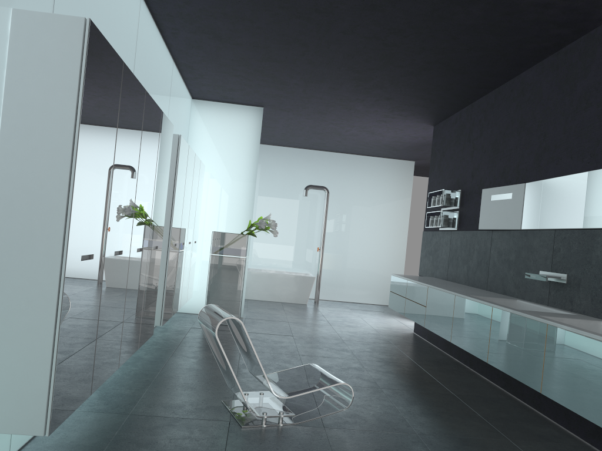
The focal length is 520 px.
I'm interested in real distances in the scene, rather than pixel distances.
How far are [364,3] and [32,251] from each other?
375cm

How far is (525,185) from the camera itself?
5.91 m

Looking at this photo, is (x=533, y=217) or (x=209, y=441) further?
(x=533, y=217)

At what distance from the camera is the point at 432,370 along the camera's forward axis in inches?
262

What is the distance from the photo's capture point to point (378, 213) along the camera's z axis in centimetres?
1335

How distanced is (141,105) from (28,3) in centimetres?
119

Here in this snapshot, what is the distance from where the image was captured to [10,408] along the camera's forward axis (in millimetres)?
2721

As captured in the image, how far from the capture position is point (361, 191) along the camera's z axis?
43.7 feet

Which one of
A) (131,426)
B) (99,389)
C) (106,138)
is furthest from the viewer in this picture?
(99,389)

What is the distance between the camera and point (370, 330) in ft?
30.3

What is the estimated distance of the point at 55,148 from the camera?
273cm

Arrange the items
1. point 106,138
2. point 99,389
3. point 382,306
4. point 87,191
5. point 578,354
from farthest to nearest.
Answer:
point 382,306, point 99,389, point 578,354, point 106,138, point 87,191

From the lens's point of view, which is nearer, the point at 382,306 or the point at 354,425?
the point at 354,425

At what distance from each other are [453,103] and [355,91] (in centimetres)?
150

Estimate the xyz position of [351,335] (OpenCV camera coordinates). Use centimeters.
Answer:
(84, 163, 865)

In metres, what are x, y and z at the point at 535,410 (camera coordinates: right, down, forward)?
(2.40, 1.78, 5.35)

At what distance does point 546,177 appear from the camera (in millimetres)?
5568

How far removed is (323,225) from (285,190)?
144 centimetres

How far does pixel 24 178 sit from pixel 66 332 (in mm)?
847

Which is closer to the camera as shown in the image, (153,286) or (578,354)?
(578,354)

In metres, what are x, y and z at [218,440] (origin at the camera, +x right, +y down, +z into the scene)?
(-0.60, 1.48, 3.80)

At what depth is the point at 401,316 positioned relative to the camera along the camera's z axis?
458 inches

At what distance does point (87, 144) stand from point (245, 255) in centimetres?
564
